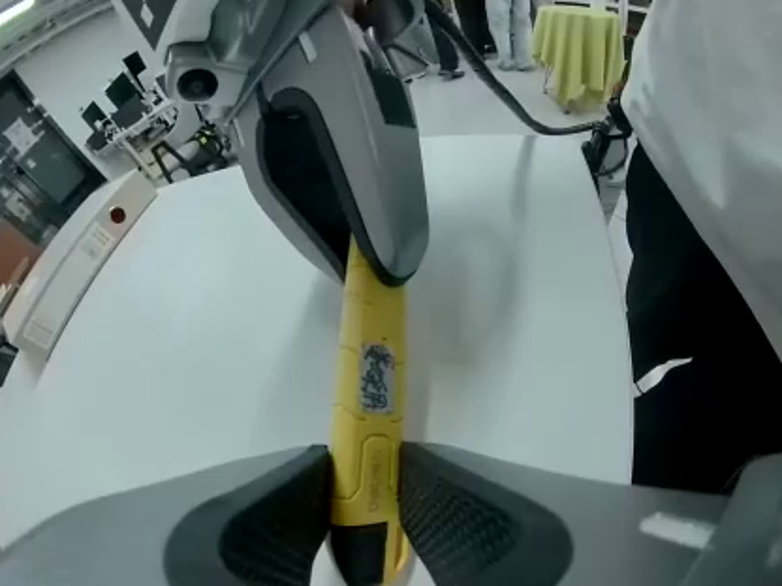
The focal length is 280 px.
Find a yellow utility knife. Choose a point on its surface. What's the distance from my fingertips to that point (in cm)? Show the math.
Where the fingertips would meet: pixel (376, 435), depth: about 11.0 cm
Yellow utility knife: pixel (371, 547), depth: about 9.8 cm
Ahead = object depth - fingertip depth = 9.8 - 11.0 = -1.2 cm
Right of the fingertips: about -0.2 cm
Down from the fingertips: about 4.8 cm
Distance = sqrt(ahead^2 + right^2 + down^2) = sqrt((-1.2)^2 + (-0.2)^2 + 4.8^2) = 5.0 cm
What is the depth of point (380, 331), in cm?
10.2
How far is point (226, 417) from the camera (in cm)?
15.1
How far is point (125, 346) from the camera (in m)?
0.218
